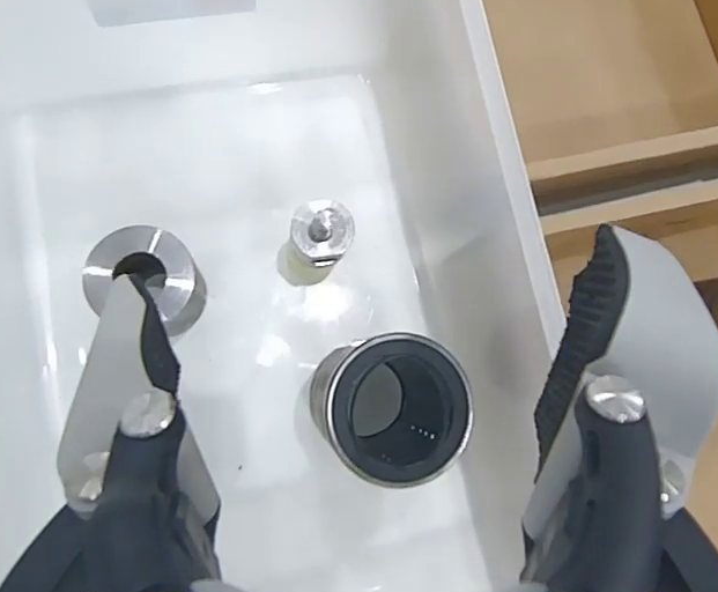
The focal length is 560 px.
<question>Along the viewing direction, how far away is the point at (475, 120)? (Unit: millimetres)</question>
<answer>190 mm</answer>
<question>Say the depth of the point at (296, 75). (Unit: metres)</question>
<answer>0.273 m</answer>
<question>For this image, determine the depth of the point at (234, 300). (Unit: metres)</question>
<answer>0.258 m</answer>
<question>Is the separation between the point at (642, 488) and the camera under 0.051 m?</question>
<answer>no</answer>
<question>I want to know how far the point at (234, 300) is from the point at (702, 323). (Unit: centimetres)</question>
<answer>20.5 cm</answer>
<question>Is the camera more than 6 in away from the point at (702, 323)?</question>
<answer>no</answer>
